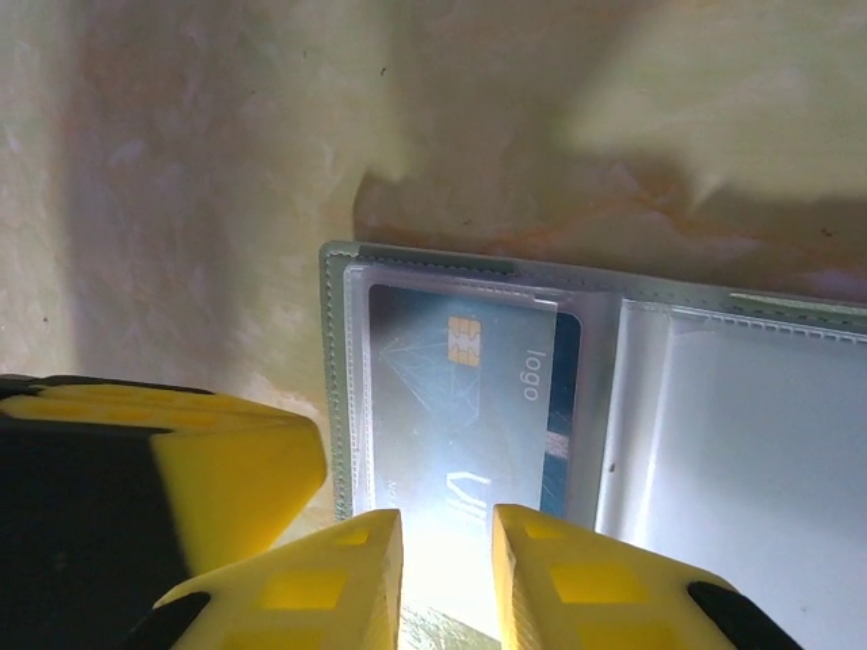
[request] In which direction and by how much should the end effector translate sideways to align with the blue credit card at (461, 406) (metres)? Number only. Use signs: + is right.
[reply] 0.004
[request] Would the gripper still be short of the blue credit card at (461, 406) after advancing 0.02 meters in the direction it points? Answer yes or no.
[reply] yes
